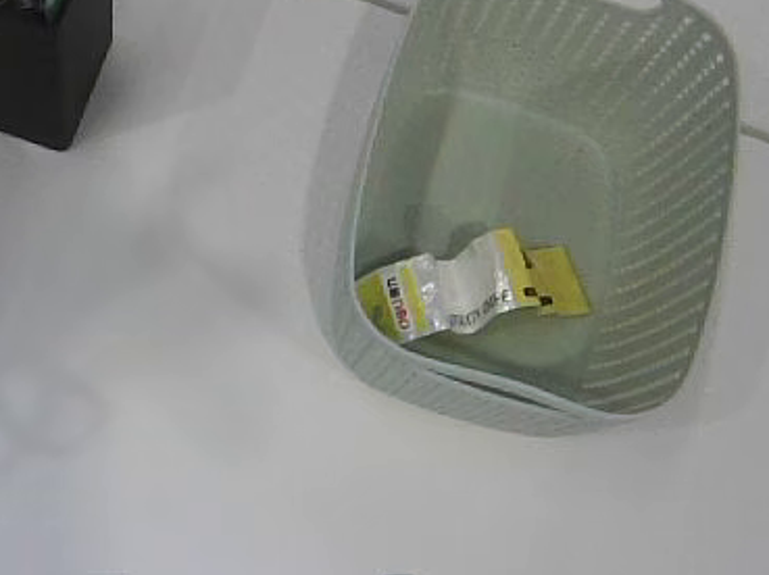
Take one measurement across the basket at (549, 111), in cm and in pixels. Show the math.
Physical span ≈ 17.4 cm
Edges: (368, 145), (725, 230)
Apparent span = √((725 − 368)² + (230 − 145)²) = 367 px
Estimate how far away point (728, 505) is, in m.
0.498
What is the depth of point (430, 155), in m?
0.529
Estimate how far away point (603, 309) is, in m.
0.506
